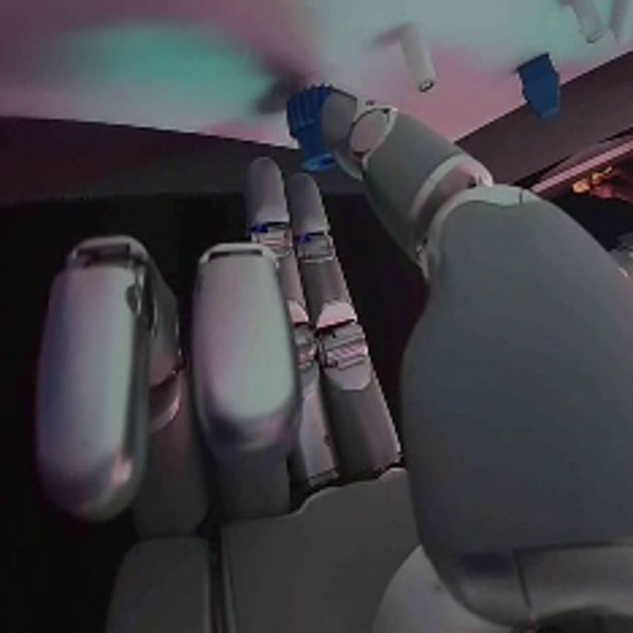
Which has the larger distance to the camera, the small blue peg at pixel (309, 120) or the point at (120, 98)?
small blue peg at pixel (309, 120)
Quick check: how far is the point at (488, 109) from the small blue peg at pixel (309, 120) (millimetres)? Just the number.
152
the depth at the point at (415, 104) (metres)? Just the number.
0.170
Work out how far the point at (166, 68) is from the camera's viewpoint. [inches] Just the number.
3.7
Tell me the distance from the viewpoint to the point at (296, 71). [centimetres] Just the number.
11.7
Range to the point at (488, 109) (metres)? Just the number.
0.203
